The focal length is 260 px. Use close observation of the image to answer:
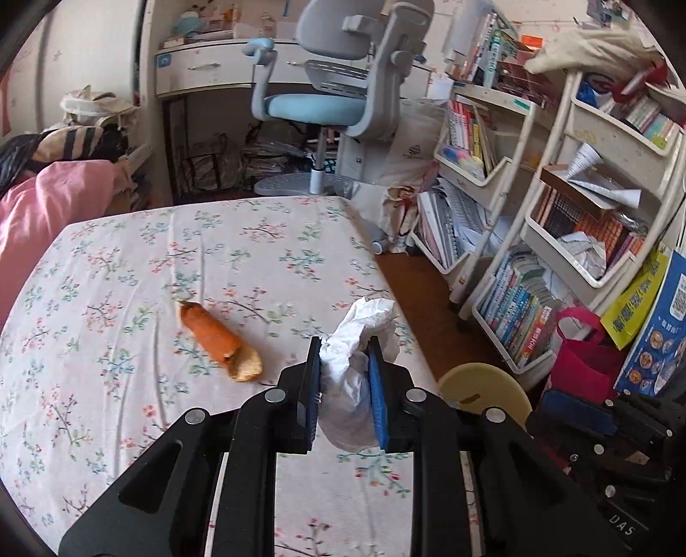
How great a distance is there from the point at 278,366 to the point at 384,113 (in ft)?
1.97

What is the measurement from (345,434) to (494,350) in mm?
837

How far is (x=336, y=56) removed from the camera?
1.571ft

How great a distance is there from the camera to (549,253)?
1.517 ft

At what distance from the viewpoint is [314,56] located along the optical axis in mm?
792

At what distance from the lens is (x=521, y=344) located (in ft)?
2.02

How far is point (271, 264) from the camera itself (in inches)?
10.56

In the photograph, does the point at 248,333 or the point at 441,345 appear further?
the point at 441,345

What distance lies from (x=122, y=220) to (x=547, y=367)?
0.91 m

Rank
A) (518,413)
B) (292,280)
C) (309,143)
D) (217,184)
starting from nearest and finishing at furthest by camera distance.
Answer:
1. (292,280)
2. (518,413)
3. (217,184)
4. (309,143)

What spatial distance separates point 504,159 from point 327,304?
62.8 centimetres

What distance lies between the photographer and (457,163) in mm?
664

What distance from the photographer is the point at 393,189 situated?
870mm

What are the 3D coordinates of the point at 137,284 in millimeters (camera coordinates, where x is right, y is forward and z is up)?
(-215, 219, -6)

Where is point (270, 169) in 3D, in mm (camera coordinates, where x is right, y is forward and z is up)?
(-373, 1280, 573)

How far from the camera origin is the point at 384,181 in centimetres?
88.6

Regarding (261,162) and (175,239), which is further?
(261,162)
